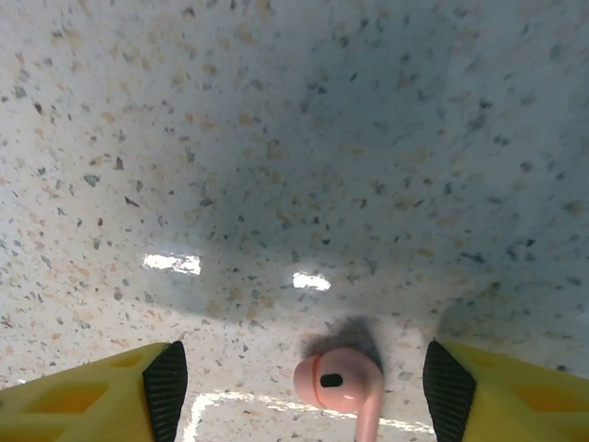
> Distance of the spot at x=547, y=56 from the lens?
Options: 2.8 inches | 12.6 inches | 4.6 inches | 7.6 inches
2.8 inches
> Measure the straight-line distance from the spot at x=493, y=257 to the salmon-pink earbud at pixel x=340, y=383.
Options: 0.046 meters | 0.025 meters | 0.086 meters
0.046 meters
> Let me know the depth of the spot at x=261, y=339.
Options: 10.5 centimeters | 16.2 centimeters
10.5 centimeters
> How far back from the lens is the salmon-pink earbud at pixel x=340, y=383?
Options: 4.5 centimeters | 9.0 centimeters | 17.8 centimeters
9.0 centimeters
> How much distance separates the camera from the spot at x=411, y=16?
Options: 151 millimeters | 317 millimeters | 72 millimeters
72 millimeters
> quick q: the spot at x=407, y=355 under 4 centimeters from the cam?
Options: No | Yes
No
